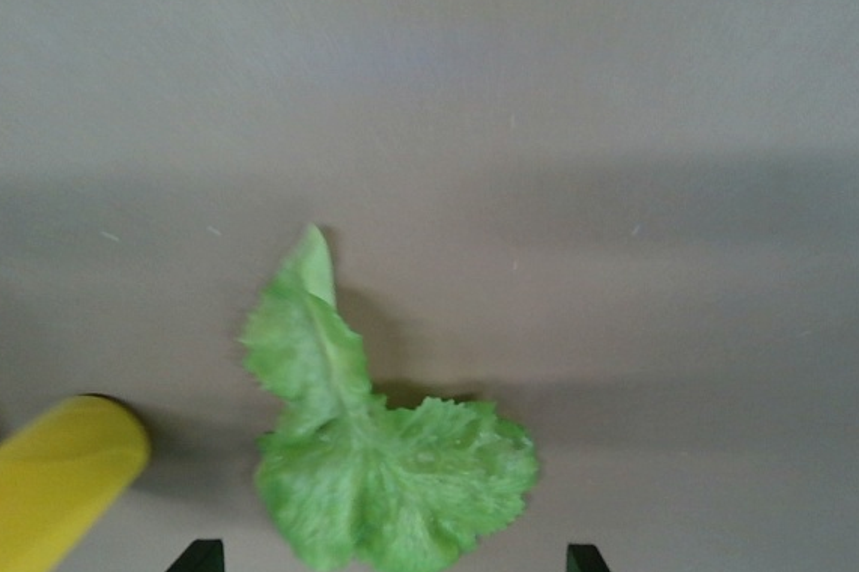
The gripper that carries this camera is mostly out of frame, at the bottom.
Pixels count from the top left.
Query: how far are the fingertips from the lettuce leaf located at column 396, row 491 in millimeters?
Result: Approximately 99 mm.
